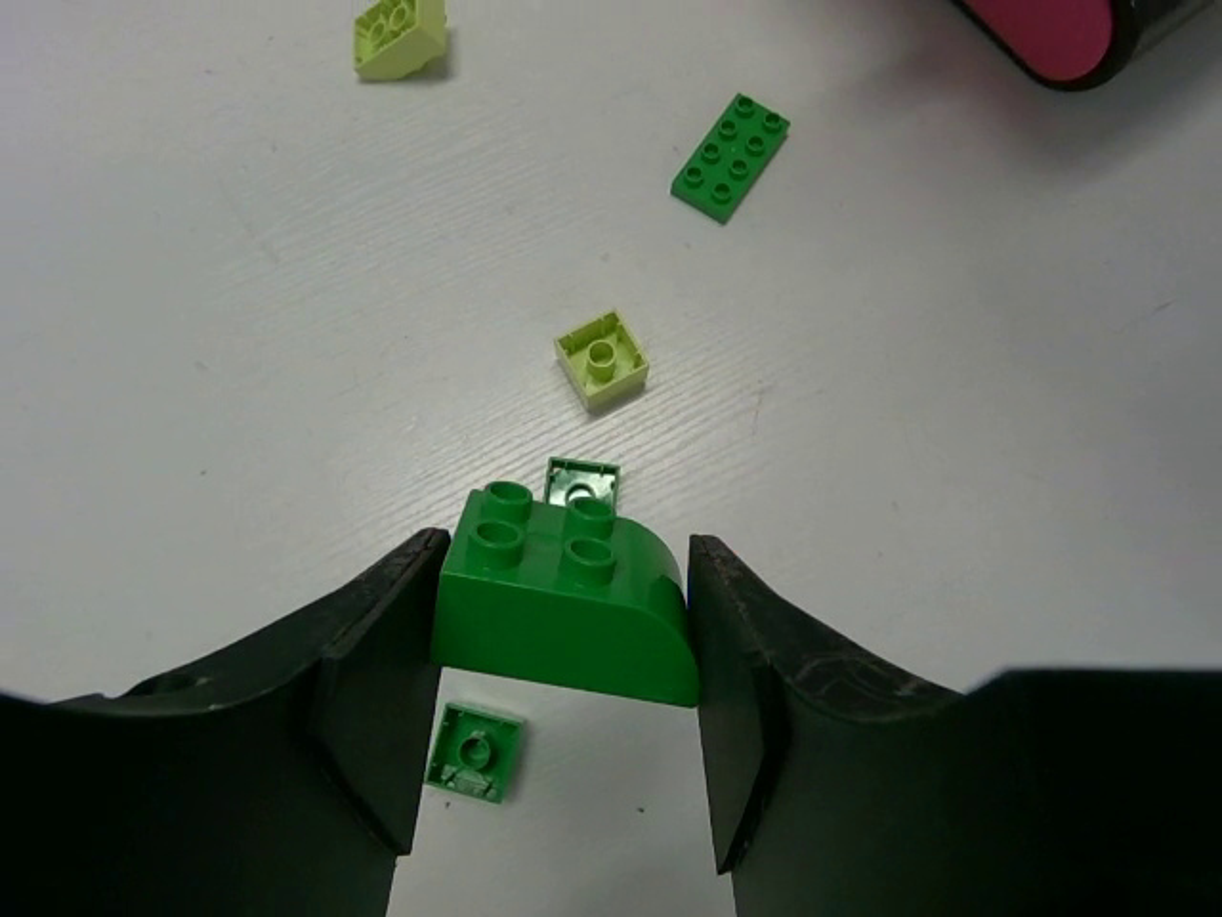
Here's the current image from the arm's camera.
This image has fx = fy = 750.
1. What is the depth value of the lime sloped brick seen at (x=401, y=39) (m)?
0.366 m
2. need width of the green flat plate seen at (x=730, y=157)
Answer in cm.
3.3 cm
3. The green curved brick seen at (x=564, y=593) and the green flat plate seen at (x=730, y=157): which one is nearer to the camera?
The green curved brick
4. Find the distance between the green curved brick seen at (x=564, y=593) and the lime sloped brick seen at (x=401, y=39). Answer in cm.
34.6 cm
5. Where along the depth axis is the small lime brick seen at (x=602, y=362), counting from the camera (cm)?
34.7 cm
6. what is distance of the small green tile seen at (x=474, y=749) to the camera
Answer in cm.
30.4 cm
